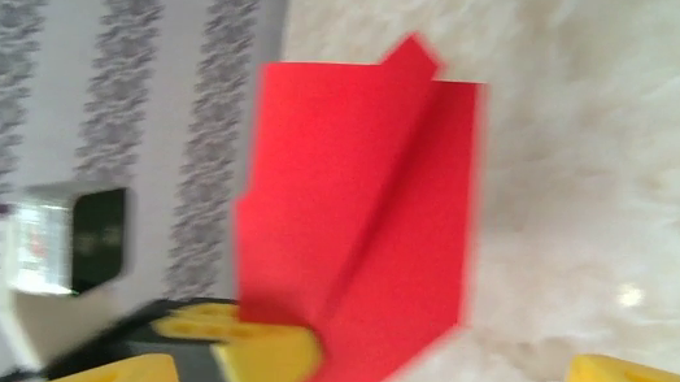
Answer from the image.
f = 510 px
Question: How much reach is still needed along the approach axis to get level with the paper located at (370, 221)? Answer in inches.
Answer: Close to 3.7 in.

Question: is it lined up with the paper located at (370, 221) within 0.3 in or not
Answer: no

